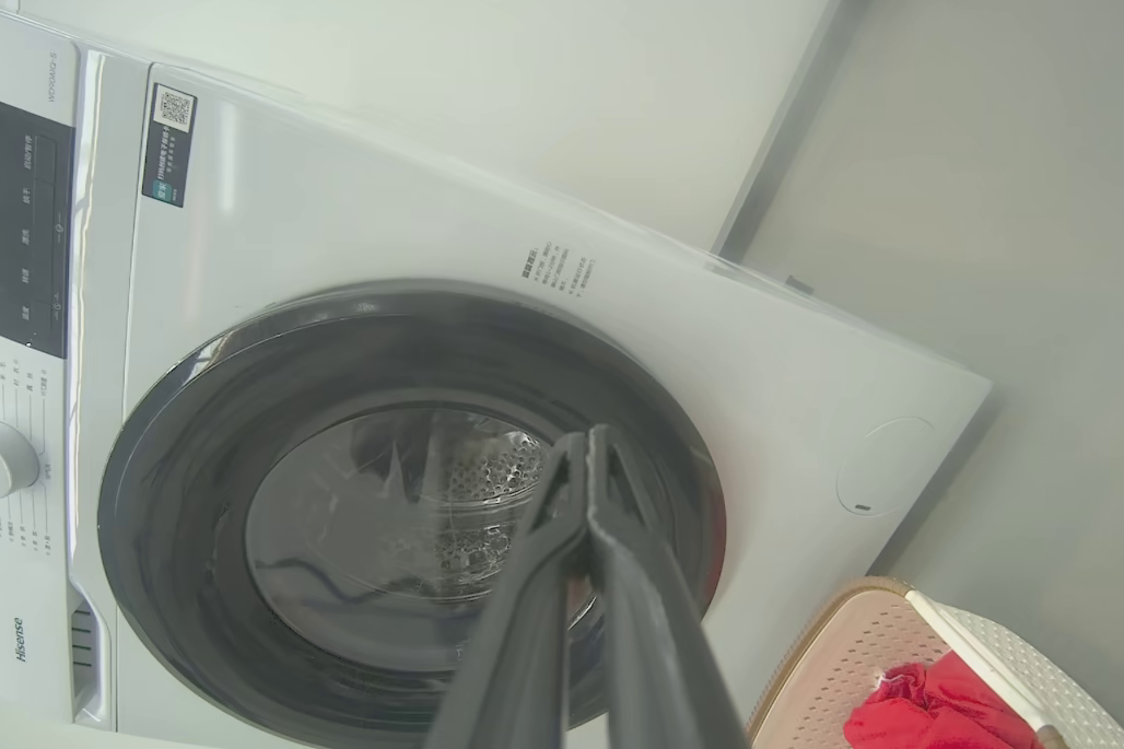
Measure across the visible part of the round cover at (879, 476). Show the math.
True span ≈ 11.2 cm
Opposite edges: (849, 510), (929, 424)
Span in the image = √((929 - 849)² + (510 - 424)²) = 117 px
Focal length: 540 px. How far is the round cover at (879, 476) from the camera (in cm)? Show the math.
Distance from the camera = focal length × true span / span in the image = 540 × 11.2 / 117 = 51.7 cm
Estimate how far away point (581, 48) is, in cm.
85.2
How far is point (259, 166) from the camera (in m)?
0.331
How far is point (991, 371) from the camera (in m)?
0.534
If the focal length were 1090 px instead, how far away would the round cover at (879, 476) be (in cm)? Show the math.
Distance from the camera = focal length × true span / span in the image = 1090 × 11.2 / 117 = 104.3 cm
